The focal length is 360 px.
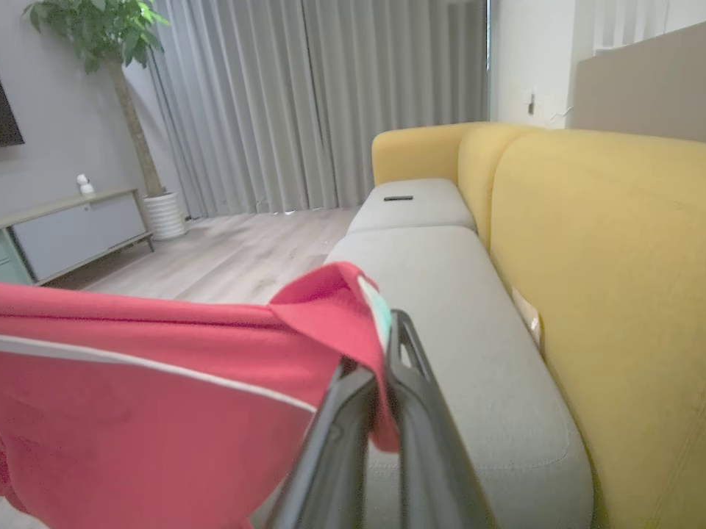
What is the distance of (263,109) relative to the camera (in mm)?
3514

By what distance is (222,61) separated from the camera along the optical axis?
134.83 inches

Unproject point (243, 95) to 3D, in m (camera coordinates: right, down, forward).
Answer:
(-0.988, -1.531, 3.493)

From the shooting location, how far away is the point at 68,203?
7.559 feet

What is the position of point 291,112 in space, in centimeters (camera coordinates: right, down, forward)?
(-55.5, -139.0, 347.9)

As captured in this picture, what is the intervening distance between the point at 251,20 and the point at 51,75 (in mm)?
1568

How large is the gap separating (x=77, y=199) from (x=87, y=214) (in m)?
0.260

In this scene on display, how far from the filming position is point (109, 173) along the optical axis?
9.980 feet

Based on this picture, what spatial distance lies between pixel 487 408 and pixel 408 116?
126.82 inches

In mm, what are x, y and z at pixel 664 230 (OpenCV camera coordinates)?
(342, -39, 372)

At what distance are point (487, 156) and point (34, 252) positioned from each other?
235.5cm

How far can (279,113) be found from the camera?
3.498m

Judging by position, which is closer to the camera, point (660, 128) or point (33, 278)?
point (660, 128)

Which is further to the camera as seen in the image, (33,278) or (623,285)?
(33,278)

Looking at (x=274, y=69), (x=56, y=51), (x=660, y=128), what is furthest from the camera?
(x=274, y=69)

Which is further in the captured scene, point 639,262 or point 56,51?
point 56,51

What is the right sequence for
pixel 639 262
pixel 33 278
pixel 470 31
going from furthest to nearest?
pixel 470 31 > pixel 33 278 > pixel 639 262

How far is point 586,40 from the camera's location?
127.1cm

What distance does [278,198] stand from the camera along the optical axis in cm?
378.6

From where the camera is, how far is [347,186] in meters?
3.631

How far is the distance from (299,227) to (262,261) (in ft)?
2.613

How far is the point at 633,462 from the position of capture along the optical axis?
0.386 metres

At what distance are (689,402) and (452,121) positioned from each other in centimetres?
332.3
